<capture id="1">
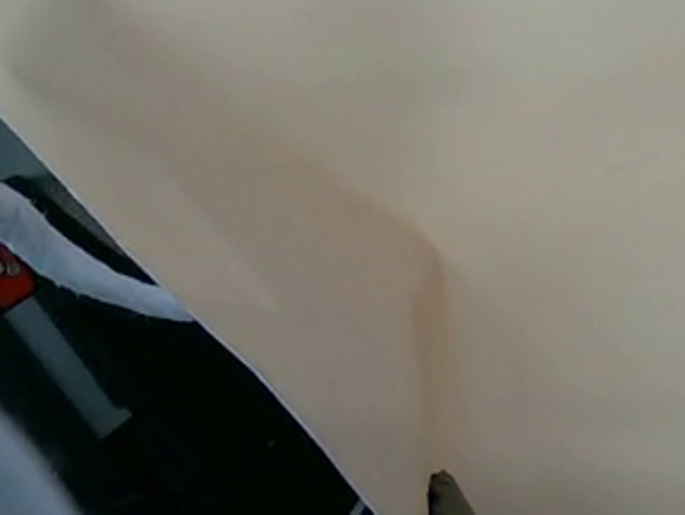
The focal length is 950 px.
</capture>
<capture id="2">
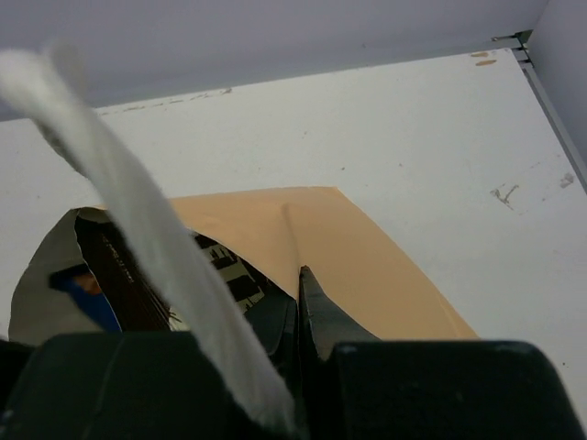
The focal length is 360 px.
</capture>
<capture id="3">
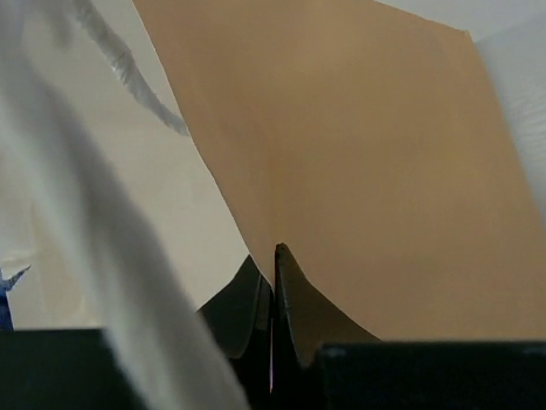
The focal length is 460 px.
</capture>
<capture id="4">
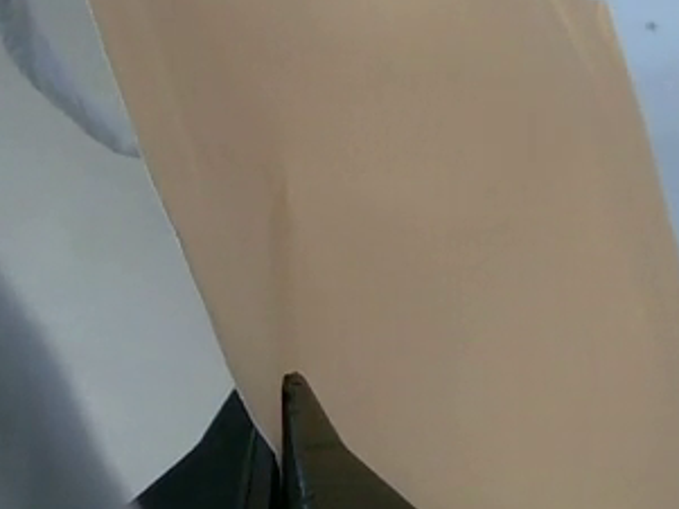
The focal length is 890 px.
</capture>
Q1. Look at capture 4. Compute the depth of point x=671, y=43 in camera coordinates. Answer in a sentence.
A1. It's about 43.1 cm away.

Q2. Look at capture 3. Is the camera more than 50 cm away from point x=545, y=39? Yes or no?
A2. No

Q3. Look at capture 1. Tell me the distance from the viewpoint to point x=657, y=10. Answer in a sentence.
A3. That's 23.6 cm.

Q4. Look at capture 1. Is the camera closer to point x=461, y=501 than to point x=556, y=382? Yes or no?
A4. Yes

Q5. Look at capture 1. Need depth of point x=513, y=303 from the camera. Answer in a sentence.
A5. I'd estimate 23.2 cm.

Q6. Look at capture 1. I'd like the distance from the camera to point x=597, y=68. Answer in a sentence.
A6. Its depth is about 23.5 cm.

